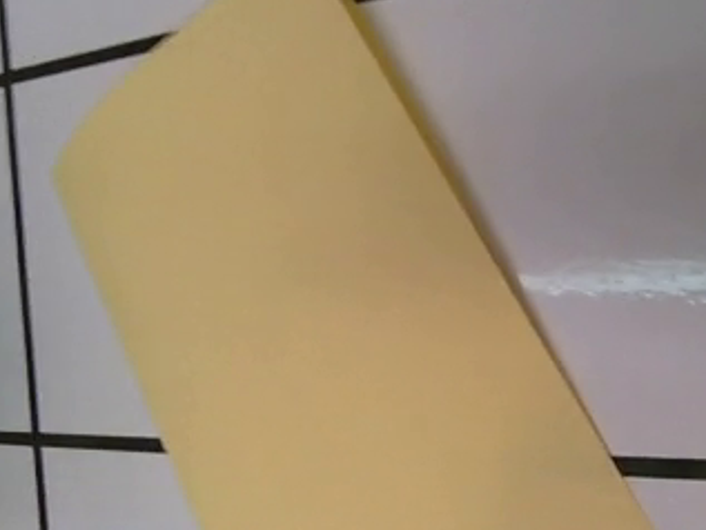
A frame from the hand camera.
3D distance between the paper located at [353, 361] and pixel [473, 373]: 3 centimetres.
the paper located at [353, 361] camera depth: 20 centimetres.
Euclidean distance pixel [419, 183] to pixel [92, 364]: 11 centimetres.
